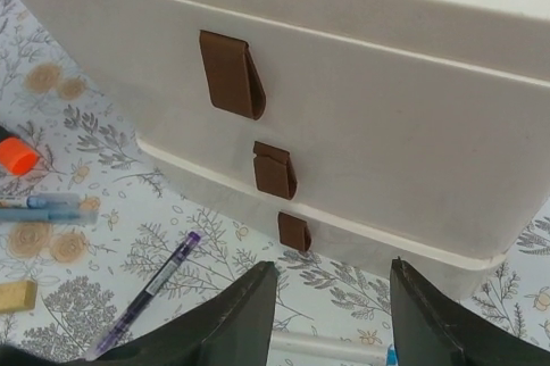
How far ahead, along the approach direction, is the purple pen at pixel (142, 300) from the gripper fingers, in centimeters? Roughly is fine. 9 cm
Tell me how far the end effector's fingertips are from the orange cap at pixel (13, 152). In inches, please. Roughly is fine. 16 in
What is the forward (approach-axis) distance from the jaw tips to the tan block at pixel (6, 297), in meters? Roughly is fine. 0.09 m
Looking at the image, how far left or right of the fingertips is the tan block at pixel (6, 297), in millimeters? left 261 mm
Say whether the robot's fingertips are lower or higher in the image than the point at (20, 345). higher
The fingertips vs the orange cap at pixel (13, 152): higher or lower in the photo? lower
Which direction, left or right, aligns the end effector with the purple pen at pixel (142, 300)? left
